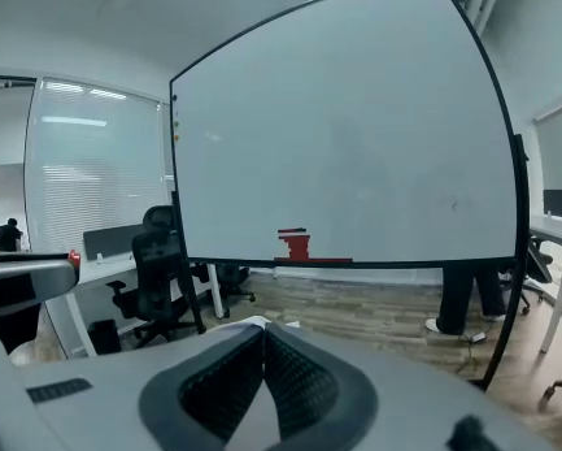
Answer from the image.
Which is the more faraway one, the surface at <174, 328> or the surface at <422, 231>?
The surface at <174, 328>
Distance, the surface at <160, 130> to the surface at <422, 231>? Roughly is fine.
251 cm
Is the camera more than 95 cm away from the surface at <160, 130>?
Yes
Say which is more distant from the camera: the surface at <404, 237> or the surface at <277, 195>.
The surface at <277, 195>
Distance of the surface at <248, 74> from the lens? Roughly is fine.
60 cm
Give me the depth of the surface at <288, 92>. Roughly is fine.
55 cm
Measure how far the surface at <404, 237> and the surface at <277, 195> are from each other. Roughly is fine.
38 cm
